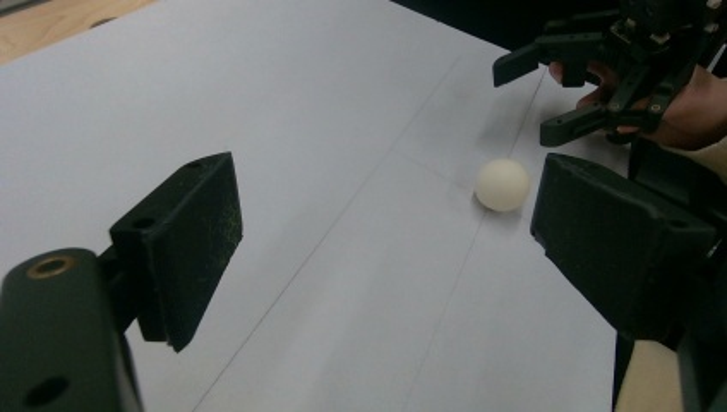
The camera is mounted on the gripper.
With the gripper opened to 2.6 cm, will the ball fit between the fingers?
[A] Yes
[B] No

[B]

